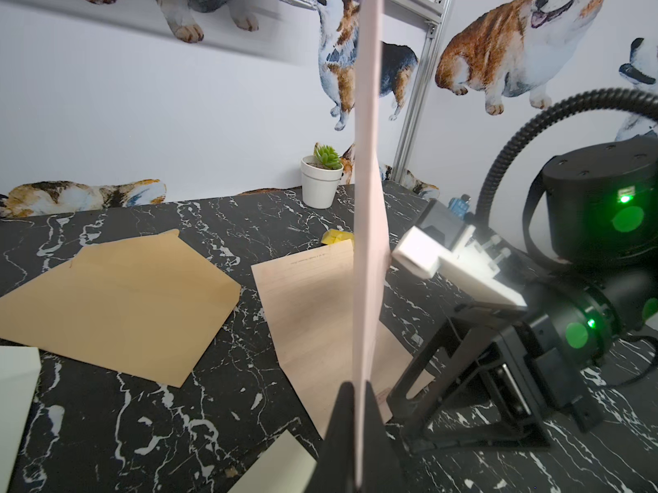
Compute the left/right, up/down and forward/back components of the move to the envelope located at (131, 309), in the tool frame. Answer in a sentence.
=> It's 248 millimetres to the left, 112 millimetres down and 176 millimetres forward.
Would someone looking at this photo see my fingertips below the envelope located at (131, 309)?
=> Yes.
